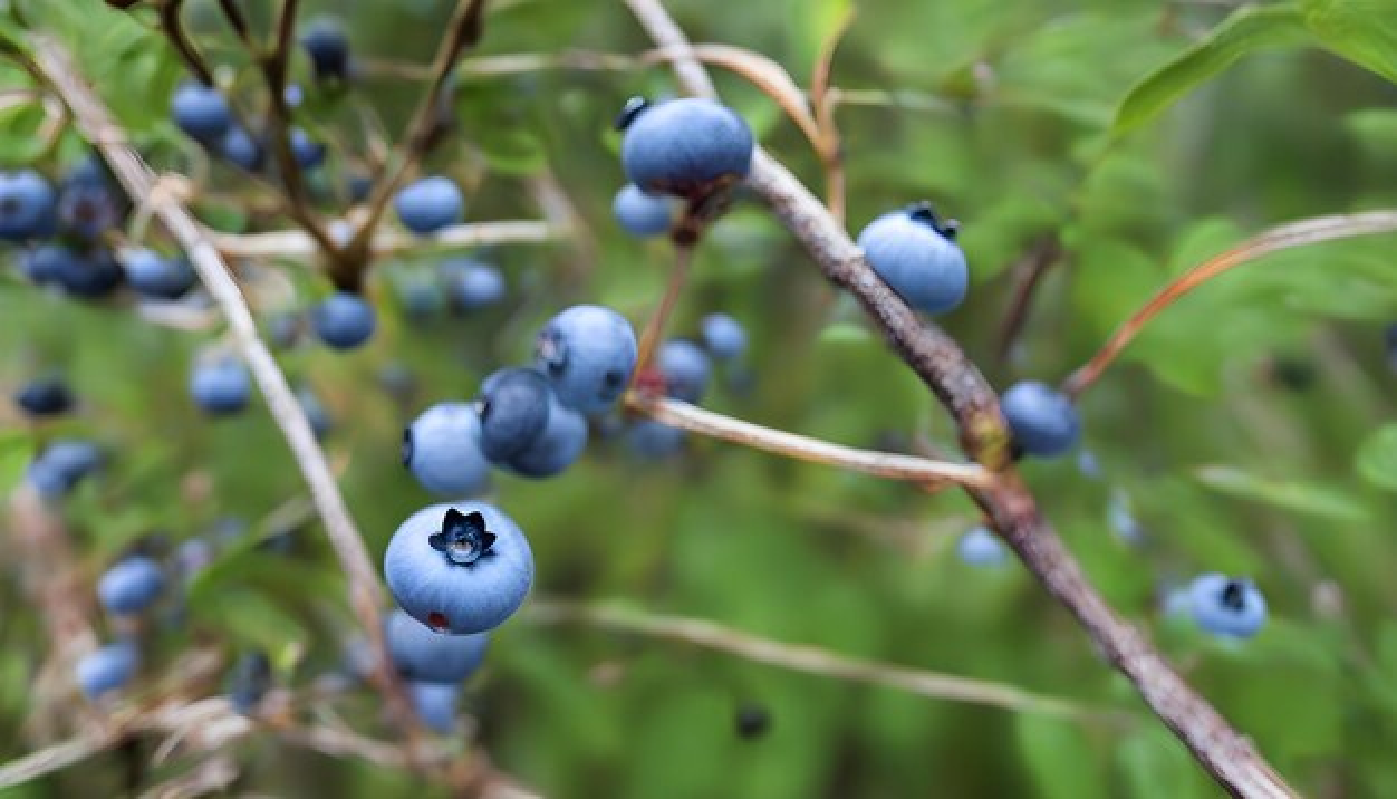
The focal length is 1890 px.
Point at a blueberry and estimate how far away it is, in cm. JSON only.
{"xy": [458, 568], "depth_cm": 13.1}
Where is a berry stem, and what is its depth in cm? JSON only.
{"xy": [804, 445], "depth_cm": 14.1}
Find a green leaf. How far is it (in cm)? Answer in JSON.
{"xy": [1284, 494], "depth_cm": 16.8}
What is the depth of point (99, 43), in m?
0.161
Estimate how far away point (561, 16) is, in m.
0.188
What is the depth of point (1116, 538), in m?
0.193
